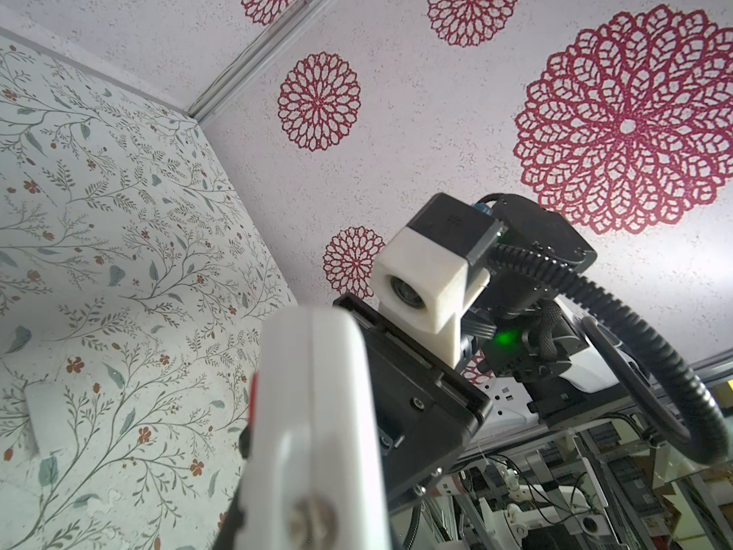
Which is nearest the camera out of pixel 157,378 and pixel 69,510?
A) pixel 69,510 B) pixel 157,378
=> A
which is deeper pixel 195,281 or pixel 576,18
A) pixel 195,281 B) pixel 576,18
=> B
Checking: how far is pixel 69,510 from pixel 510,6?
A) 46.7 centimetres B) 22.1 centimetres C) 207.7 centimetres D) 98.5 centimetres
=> D
